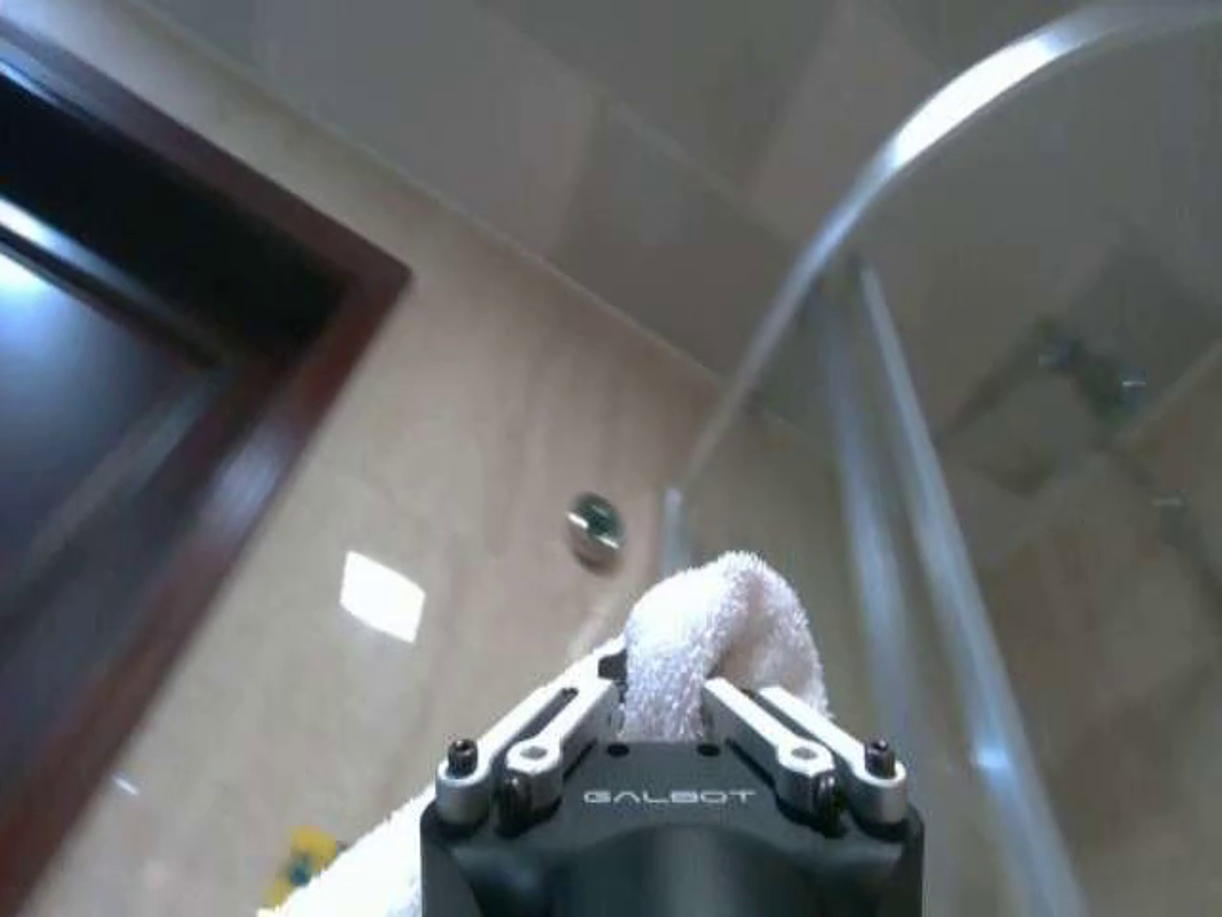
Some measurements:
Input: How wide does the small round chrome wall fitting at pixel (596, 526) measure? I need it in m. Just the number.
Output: 0.082
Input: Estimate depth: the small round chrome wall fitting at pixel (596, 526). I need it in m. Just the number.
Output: 0.935
